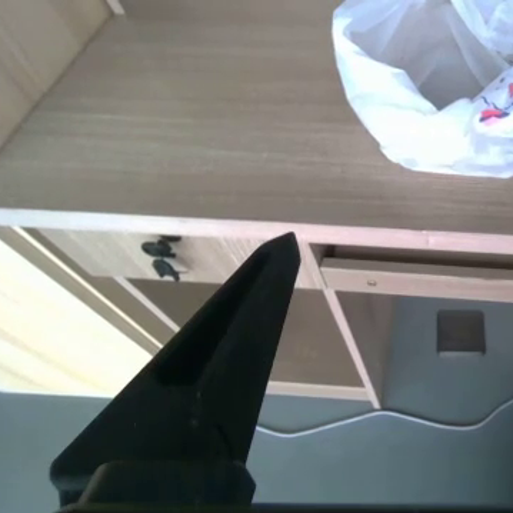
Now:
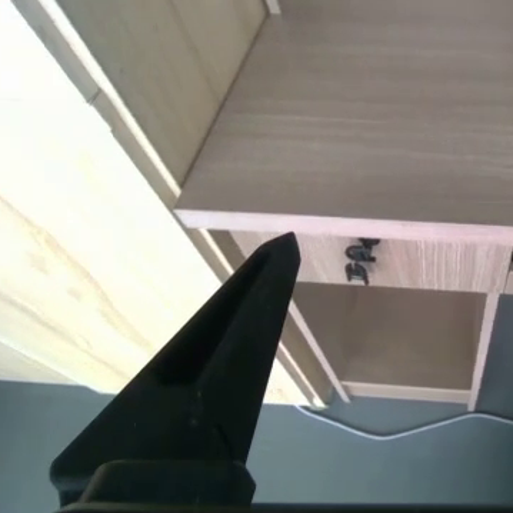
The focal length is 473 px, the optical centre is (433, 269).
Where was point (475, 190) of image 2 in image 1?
[258, 187]
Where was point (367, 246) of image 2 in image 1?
[163, 243]
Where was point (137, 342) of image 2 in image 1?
[7, 339]
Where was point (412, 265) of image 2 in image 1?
[225, 261]
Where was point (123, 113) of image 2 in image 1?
out of view
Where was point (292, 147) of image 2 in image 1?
[94, 146]
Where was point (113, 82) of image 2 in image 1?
out of view
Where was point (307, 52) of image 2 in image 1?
[140, 52]
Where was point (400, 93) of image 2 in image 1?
[218, 92]
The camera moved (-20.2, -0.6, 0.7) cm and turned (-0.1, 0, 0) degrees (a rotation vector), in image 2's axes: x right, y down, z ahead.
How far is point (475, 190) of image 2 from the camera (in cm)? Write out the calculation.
Match in image 1: (258, 187)
Lens distortion: small
Corrected for the turn = (258, 187) rotated by (0.1, 0, 0) degrees = (258, 186)
Shift in x = 258 - 475 = -217 px
Pixels from centre = 258 - 433 = -175 px
Depth = (focal length * move right - pixels from centre * move ahead) / shift = (473 * (-20.2) - (-175) * 0.7) / (-217) = (-9554.6 - (-122.5)) / (-217) = -9432.1 / (-217) = 43.5 cm
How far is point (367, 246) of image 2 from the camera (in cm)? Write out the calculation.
Match in image 1: (163, 243)
Lens distortion: small
Corrected for the turn = (163, 243) rotated by (0.1, 0, 0) degrees = (163, 242)
Shift in x = 163 - 367 = -204 px
Pixels from centre = 163 - 433 = -270 px
Depth = (focal length * move right - pixels from centre * move ahead) / shift = (473 * (-20.2) - (-270) * 0.7) / (-204) = (-9554.6 - (-189)) / (-204) = -9365.6 / (-204) = 45.9 cm
